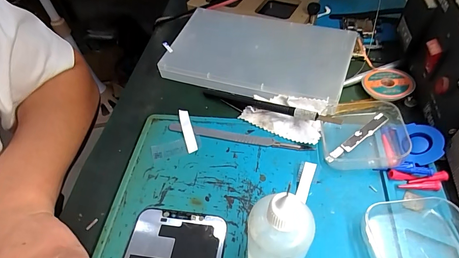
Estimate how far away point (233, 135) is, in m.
0.262
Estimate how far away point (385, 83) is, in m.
0.274
